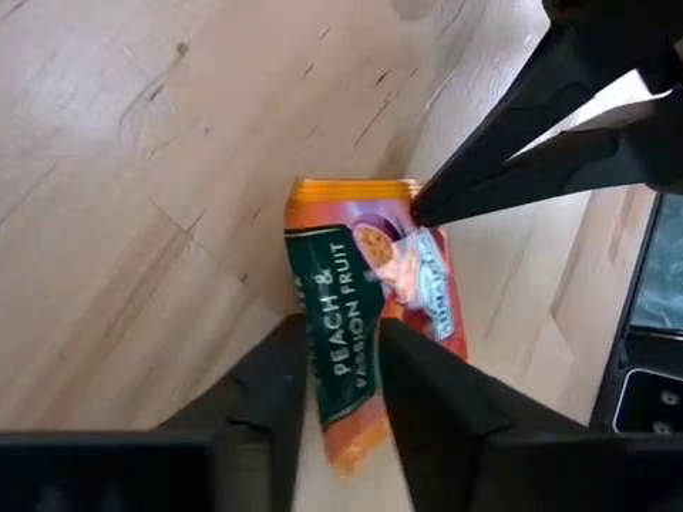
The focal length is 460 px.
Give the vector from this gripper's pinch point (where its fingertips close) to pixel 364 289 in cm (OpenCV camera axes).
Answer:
(0.3, -1.2, 0.6)

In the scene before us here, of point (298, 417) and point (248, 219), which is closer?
point (298, 417)

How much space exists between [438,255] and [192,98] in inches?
3.28

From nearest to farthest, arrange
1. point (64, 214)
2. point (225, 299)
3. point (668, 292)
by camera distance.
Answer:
1. point (64, 214)
2. point (225, 299)
3. point (668, 292)

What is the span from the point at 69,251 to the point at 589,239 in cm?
25.1

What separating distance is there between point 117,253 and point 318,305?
0.045m

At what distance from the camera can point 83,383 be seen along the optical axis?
3.20 inches

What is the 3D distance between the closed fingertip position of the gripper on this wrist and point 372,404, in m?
0.019

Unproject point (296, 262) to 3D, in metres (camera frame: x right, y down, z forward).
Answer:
(-0.011, 0.002, 0.108)

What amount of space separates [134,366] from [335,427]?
49mm

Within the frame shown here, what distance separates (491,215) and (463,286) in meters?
0.032

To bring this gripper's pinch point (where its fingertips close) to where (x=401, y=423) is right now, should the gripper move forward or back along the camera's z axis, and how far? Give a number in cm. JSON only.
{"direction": "back", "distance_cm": 2.2}

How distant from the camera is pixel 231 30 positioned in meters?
0.098

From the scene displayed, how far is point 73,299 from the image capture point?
0.261 feet

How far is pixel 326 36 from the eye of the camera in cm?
11.7

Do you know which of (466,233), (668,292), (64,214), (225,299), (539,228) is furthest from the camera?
(668,292)

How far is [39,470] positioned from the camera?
0.108ft

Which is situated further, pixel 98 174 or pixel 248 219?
pixel 248 219

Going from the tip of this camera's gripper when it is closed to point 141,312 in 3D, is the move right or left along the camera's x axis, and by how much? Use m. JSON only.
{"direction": "left", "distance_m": 0.042}

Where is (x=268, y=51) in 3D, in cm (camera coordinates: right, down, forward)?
(-1.7, -4.7, 10.6)

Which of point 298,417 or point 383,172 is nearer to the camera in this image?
point 298,417

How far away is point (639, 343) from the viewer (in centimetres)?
205.5

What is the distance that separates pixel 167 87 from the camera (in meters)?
0.089

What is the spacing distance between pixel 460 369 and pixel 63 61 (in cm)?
8.6

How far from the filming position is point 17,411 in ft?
0.244

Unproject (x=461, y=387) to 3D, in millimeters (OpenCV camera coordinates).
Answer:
(18, 20, 72)

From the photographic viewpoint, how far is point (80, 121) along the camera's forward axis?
7.9 cm
